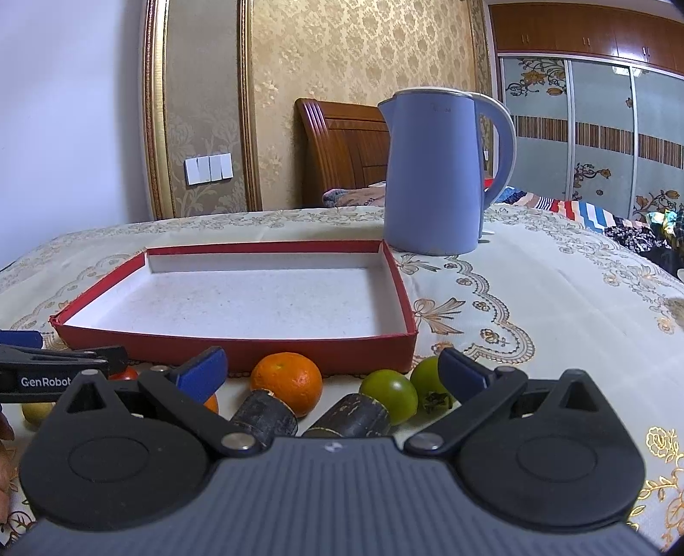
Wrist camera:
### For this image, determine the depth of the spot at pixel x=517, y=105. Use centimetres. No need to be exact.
roughly 277cm

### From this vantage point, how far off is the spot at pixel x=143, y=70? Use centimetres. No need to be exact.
roughly 70cm

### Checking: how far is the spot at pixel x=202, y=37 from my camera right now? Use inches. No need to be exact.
roughly 31in

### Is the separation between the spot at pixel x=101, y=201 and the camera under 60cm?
nope

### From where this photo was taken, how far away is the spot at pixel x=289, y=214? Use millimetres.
roughly 661mm

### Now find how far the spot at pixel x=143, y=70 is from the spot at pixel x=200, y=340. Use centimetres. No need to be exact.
roughly 100cm

